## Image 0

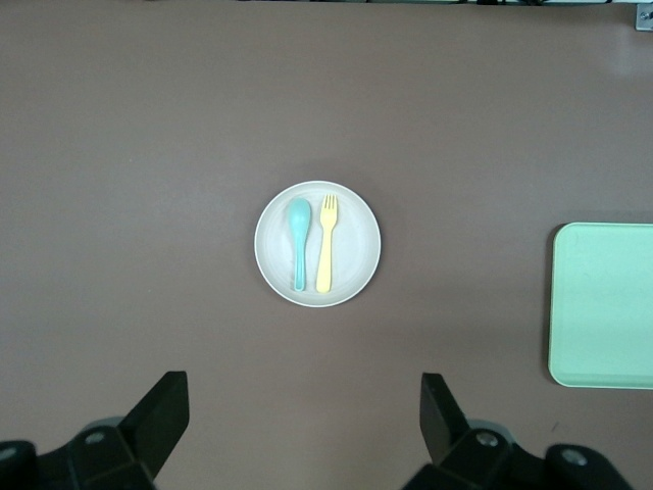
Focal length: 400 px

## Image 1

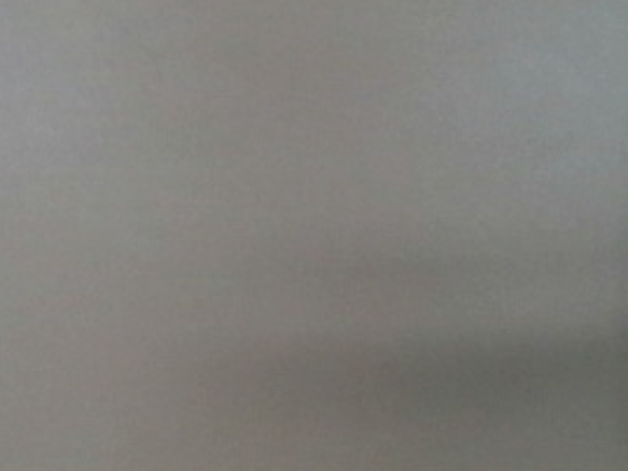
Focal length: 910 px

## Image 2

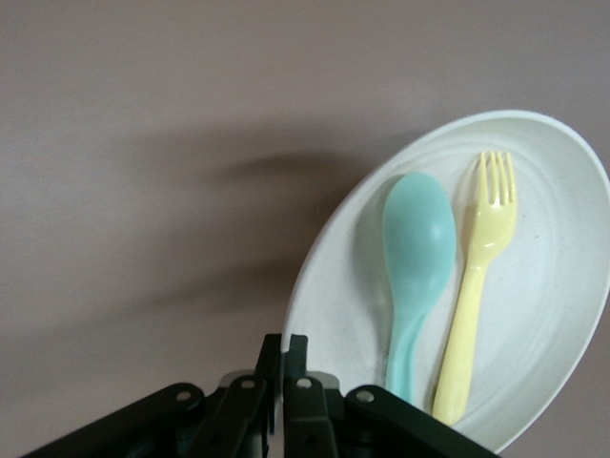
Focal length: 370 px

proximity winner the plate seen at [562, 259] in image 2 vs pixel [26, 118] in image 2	pixel [26, 118] in image 2
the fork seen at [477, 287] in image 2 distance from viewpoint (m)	0.19
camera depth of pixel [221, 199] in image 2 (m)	0.21
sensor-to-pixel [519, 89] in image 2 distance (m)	0.25
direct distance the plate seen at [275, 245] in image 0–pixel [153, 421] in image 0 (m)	0.52
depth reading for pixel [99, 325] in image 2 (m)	0.20
